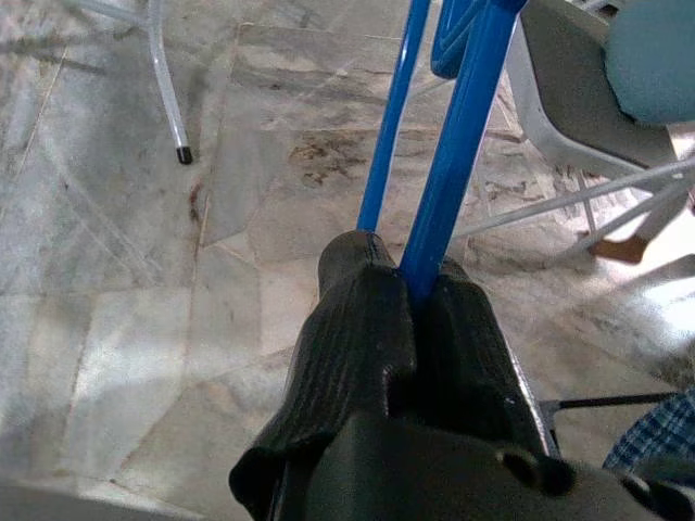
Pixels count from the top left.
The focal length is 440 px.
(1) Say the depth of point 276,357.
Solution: 75.4cm, roughly.
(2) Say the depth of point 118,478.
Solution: 62.0cm, roughly.
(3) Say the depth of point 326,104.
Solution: 98.5cm, roughly.
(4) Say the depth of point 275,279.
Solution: 80.3cm, roughly.
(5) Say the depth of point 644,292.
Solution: 114.5cm, roughly.
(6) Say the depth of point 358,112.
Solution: 101.2cm, roughly.
